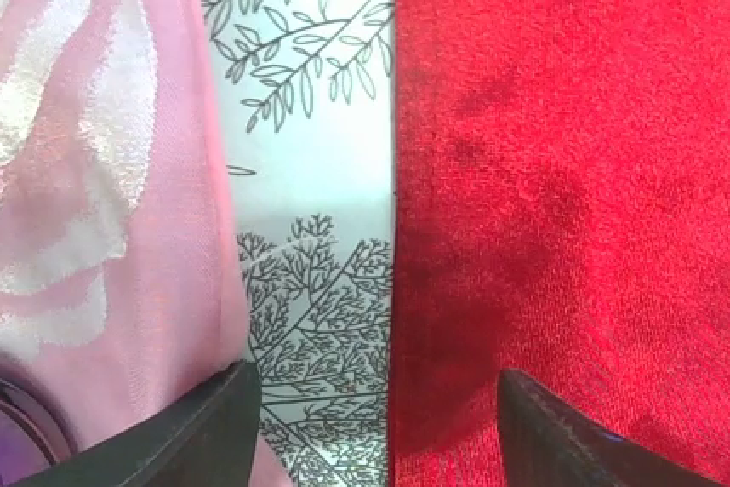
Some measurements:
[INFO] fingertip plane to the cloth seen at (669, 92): 4.0 cm
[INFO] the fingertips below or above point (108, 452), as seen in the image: above
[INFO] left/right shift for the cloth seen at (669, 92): 6.1 cm to the right
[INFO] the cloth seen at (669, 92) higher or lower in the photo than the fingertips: higher
